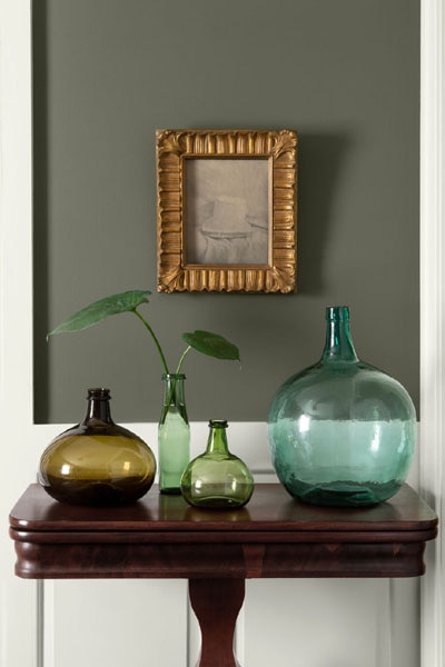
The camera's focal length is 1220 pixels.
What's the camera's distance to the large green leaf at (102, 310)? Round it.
2.7 m.
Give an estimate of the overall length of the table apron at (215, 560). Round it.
0.8 m.
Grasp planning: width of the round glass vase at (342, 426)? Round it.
0.3 m.
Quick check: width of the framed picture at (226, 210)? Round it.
0.3 m.
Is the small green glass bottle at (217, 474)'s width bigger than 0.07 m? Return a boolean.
True
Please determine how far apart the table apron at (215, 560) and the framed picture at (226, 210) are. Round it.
0.9 m.
